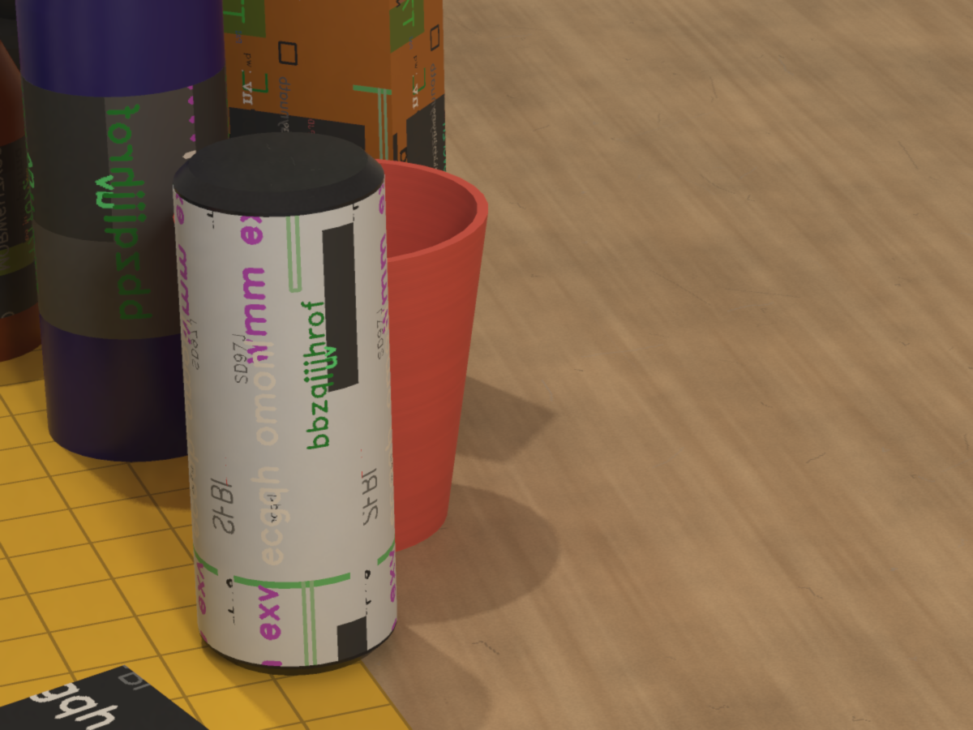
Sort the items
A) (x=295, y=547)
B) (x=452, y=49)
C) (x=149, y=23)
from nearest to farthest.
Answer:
(x=295, y=547) → (x=149, y=23) → (x=452, y=49)

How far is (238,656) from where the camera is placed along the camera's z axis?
80.6cm

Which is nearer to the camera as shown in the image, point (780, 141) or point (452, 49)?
point (780, 141)

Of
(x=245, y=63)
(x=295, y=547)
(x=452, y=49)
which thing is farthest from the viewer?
(x=452, y=49)

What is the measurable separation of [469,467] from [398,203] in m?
0.085

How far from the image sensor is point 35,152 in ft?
2.974

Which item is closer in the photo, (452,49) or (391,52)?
(391,52)

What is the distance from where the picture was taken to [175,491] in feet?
2.991

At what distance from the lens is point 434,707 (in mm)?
792

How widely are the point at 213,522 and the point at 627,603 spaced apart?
0.397 feet

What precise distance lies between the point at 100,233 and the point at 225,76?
0.194 feet

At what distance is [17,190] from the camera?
987 mm

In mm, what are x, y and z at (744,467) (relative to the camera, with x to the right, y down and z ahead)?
(77, 31, 922)

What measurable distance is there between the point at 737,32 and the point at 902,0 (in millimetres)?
87

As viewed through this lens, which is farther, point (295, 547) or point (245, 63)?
point (245, 63)

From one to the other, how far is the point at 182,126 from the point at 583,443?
6.14 inches

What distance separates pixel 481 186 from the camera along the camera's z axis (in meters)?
1.150

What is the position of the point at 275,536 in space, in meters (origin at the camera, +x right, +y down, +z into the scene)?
(-0.054, 0.044, 0.788)

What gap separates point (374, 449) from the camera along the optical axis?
0.792m

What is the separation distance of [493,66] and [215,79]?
391 millimetres

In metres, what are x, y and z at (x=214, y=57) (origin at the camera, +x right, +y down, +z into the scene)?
(-0.079, -0.089, 0.901)

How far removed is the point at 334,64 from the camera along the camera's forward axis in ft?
3.038

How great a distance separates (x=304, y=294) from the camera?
30.01 inches
